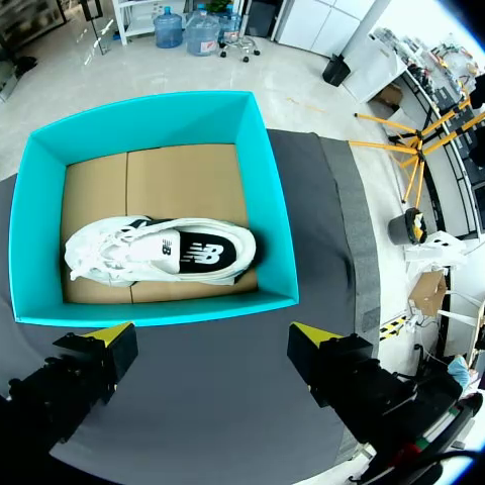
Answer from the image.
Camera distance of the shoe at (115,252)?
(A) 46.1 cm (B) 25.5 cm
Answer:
B
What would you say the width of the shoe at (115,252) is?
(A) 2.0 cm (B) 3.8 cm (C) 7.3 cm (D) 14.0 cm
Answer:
C
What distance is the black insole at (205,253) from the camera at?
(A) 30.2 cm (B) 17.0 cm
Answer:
A
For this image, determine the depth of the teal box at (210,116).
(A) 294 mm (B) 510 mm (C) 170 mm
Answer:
A
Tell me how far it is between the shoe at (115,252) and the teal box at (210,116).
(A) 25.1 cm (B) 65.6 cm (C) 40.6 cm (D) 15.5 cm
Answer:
A
